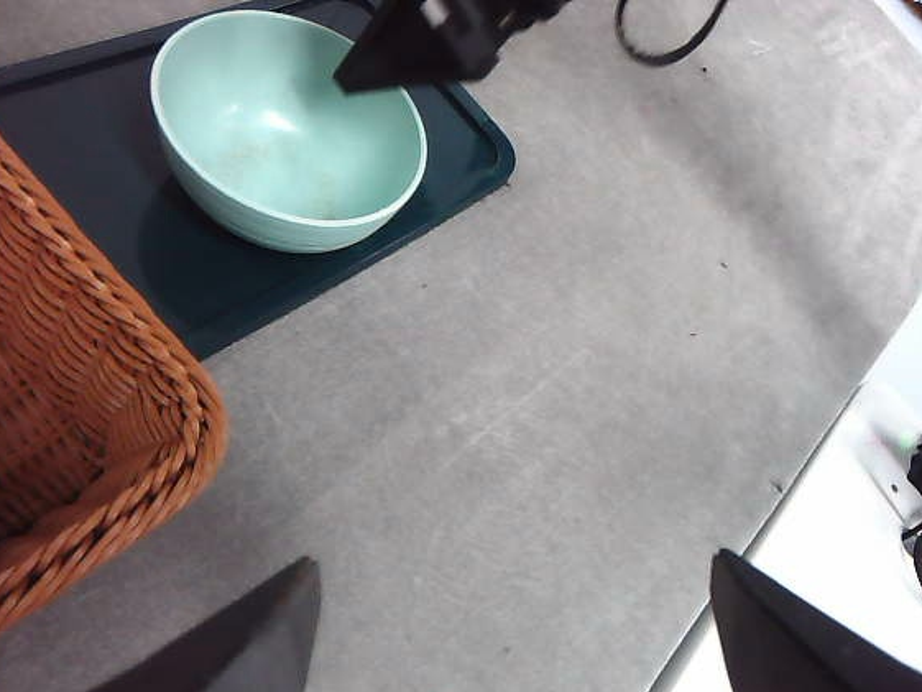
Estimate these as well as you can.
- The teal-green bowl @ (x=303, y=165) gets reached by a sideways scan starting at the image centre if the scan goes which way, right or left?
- left
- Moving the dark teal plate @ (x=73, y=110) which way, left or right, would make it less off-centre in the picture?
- right
